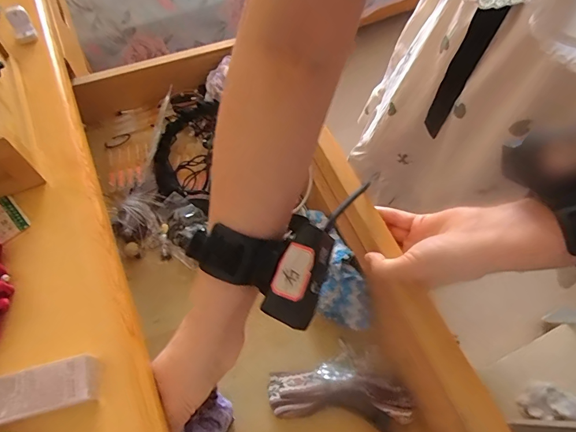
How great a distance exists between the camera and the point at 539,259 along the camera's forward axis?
0.28 meters

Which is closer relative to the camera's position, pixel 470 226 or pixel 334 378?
pixel 470 226

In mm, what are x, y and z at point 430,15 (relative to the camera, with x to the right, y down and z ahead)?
(193, -275, 532)

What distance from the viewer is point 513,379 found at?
91.8 cm

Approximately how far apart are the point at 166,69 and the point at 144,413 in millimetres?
419

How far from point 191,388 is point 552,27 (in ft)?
1.14

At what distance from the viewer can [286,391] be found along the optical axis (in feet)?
1.18

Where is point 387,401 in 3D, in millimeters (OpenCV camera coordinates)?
(88, 166, 352)

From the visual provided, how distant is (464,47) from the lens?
43.6 centimetres

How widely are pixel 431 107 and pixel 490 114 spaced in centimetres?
9.1

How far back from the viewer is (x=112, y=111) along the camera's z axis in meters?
0.51

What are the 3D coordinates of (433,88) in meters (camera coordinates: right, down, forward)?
(0.184, -0.164, 0.498)

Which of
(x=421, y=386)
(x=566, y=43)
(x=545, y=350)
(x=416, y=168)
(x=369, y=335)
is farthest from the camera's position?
(x=545, y=350)

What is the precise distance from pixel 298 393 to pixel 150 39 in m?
0.96

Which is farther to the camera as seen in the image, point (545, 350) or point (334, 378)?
point (545, 350)

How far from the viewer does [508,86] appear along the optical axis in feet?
1.34

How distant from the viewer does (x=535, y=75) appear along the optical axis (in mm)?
380

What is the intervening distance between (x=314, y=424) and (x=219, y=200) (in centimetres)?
25.3

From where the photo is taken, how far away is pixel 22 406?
9.00 inches

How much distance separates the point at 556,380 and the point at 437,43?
81.8 centimetres

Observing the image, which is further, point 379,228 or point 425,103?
point 425,103

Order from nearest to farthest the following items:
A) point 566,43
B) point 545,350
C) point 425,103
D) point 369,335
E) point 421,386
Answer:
point 566,43
point 421,386
point 369,335
point 425,103
point 545,350

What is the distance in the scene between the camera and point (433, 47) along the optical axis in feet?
1.62
